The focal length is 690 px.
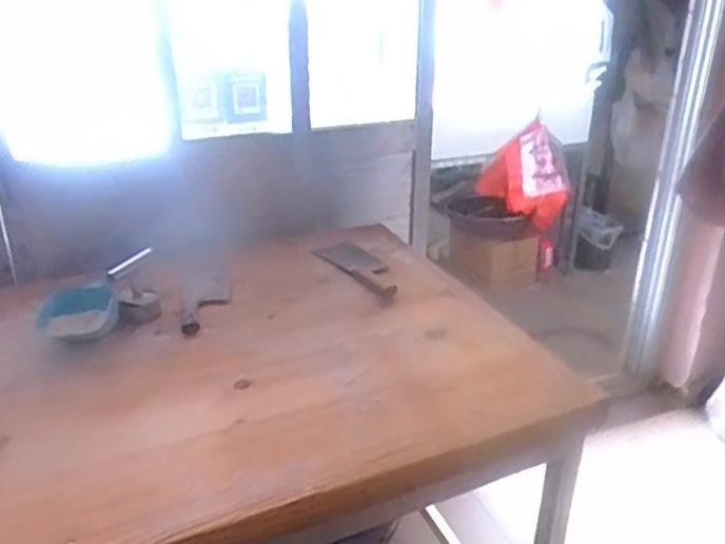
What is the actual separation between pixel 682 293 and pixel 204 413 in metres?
1.740

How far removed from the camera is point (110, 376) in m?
1.074

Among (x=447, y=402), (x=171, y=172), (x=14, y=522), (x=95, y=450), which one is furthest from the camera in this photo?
(x=171, y=172)

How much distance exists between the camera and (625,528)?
222.6cm

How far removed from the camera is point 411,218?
1819 mm

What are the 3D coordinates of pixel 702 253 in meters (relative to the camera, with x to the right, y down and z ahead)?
(1.034, -0.056, 2.110)

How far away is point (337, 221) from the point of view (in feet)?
5.479

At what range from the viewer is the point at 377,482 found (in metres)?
0.900

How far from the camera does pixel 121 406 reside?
3.253 ft

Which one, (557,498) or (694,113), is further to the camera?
(694,113)

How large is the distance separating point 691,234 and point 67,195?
1.751 metres

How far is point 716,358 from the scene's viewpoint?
7.344 ft

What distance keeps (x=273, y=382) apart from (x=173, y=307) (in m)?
0.349

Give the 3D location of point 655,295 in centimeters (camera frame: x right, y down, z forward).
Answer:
(95.9, 7.8, 226.6)

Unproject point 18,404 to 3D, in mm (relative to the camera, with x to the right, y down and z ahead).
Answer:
(-511, 196, 1029)

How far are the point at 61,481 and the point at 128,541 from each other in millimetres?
130

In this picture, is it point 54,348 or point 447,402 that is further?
point 54,348

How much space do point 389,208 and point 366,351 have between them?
2.307 feet

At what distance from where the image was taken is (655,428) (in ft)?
7.502

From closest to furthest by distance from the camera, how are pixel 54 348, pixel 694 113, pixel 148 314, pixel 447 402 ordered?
pixel 447 402
pixel 54 348
pixel 148 314
pixel 694 113

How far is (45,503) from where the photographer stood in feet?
2.707

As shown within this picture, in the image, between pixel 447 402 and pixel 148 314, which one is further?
pixel 148 314

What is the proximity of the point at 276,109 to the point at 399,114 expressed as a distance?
1.010ft
